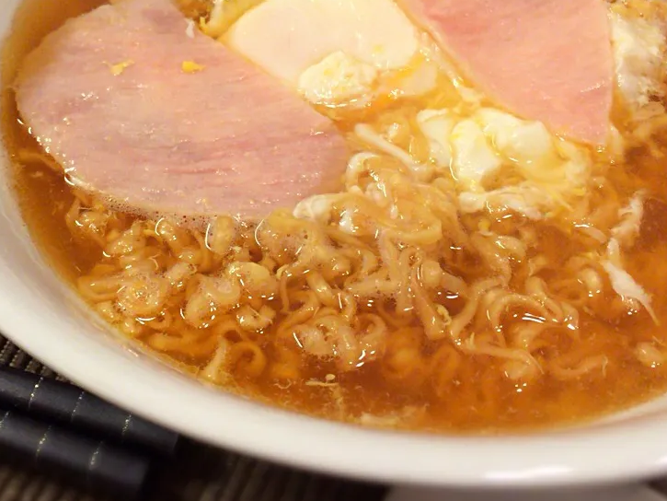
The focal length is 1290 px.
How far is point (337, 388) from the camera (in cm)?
27.6
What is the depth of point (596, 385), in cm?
27.5
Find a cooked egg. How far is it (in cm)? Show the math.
Pixel: (328, 34)
Edge pixels: (224, 41), (413, 27)
Span in the image = sqrt((413 - 224)^2 + (41 - 27)^2) = 190 px
True span: about 4.9 cm
Depth = focal length * true span / span in the image = 1290 * 4.9 / 190 = 33.3 cm
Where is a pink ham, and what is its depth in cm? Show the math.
Pixel: (170, 115)
Edge pixels: (27, 60), (339, 181)
Span in the image = sqrt((339 - 27)^2 + (181 - 60)^2) = 335 px
True span: about 8.3 cm
Depth = focal length * true span / span in the image = 1290 * 8.3 / 335 = 32.0 cm
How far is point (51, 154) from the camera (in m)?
0.31
